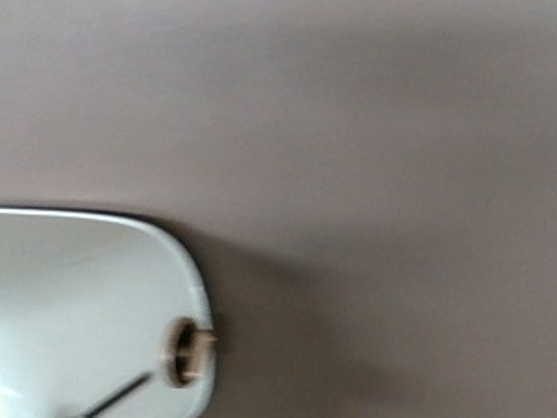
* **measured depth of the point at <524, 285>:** 13.6 in.
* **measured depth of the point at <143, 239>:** 15.7 in.
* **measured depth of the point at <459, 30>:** 13.1 in.
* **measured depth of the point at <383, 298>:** 14.9 in.
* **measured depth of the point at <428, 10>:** 13.3 in.
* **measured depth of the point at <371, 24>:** 13.8 in.
